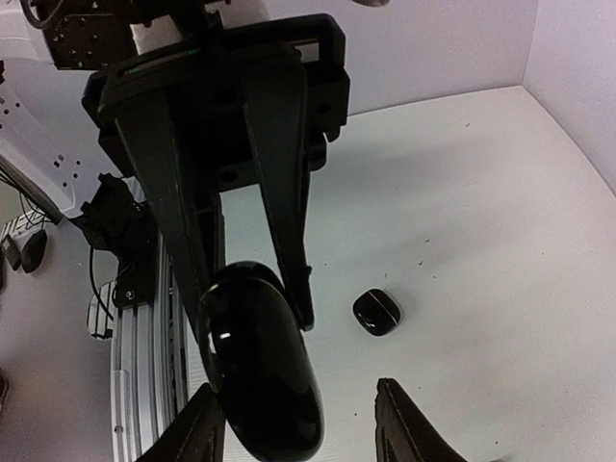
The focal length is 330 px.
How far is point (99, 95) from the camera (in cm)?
10.3
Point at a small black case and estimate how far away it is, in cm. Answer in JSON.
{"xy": [376, 312], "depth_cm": 36.0}
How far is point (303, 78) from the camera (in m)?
0.096
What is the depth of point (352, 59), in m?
0.491
